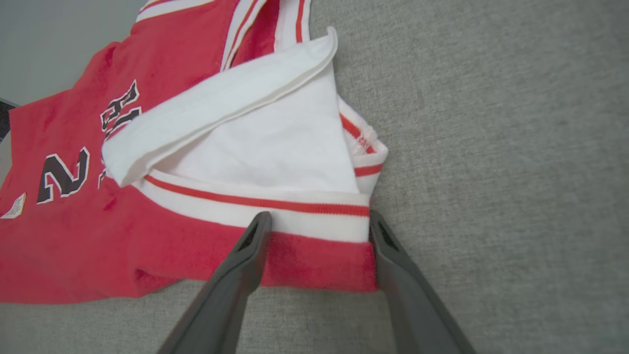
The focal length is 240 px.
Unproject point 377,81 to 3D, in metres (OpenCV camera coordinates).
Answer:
(0.029, -0.045, 0.115)

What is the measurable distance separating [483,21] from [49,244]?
0.990ft

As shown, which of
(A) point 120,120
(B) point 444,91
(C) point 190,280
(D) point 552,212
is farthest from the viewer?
(A) point 120,120

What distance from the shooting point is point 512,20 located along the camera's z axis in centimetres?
10.1

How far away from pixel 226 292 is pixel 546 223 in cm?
10.2

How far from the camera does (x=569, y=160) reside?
79mm

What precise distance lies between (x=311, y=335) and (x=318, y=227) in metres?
0.042

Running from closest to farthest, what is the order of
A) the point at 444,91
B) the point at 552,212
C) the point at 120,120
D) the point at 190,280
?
the point at 552,212, the point at 444,91, the point at 190,280, the point at 120,120

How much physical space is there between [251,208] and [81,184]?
0.551 ft

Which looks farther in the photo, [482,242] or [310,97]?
[310,97]

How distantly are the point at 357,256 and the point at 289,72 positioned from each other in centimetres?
8.7

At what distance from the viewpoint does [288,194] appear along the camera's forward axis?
0.333ft

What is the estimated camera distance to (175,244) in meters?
0.116

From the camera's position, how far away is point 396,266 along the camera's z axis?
73 millimetres

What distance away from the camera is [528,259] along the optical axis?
7.6 cm

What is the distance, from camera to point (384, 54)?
119 millimetres

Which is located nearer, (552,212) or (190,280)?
(552,212)

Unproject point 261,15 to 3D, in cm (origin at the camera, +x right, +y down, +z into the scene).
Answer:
(-3.3, -10.0, 15.0)

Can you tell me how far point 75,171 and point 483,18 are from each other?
0.288 m

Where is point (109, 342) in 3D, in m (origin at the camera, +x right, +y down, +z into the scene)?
(-0.121, 0.098, 0.136)

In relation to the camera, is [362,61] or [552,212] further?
[362,61]

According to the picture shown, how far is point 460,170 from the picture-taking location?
91 millimetres

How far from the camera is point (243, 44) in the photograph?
14.0cm
